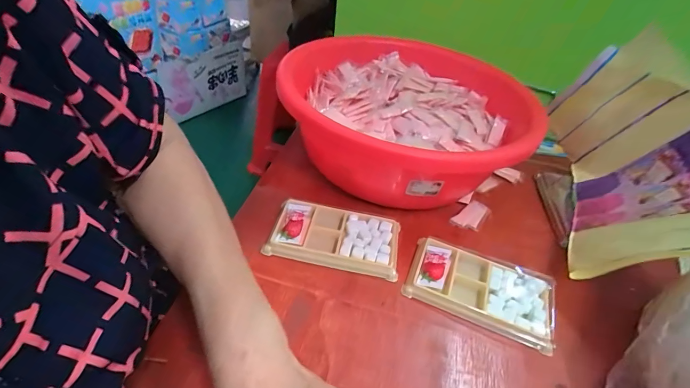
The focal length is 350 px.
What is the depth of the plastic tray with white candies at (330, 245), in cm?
37.5
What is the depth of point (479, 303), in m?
0.333
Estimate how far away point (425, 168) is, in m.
0.395
